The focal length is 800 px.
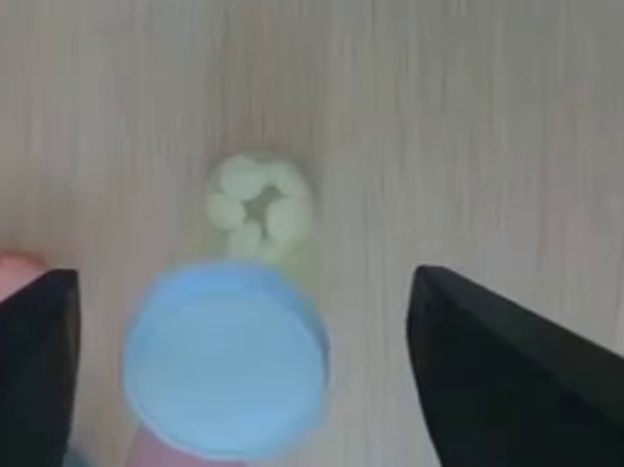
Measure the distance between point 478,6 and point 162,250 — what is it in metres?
0.076

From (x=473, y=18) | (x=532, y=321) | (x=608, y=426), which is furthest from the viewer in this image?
(x=473, y=18)

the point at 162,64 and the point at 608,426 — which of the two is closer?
the point at 608,426

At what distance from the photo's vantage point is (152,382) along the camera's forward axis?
3.79 inches

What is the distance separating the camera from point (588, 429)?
0.072 meters

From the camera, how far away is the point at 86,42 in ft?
0.479

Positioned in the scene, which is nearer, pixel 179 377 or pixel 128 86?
pixel 179 377

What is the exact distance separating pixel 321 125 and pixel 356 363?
0.164 ft

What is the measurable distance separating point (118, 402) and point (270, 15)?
91 millimetres

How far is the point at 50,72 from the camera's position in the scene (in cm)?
14.8

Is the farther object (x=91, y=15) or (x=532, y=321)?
(x=91, y=15)

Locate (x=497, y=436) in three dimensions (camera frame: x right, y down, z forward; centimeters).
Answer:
(1.8, 2.0, 8.7)

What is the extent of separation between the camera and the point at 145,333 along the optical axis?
0.096 m

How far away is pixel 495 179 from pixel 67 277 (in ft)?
0.283

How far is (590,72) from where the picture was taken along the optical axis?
0.147 metres

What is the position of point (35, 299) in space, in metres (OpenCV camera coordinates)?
(-0.033, 0.008, 0.091)

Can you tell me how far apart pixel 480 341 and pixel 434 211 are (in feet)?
0.232

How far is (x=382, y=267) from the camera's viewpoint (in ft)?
0.534

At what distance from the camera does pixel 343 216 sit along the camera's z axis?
159mm

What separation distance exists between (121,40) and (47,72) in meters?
0.016

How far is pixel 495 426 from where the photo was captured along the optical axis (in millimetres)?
87

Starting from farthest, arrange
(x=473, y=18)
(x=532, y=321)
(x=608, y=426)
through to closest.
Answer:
1. (x=473, y=18)
2. (x=532, y=321)
3. (x=608, y=426)

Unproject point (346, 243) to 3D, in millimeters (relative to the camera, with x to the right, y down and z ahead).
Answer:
(6, 2, 161)
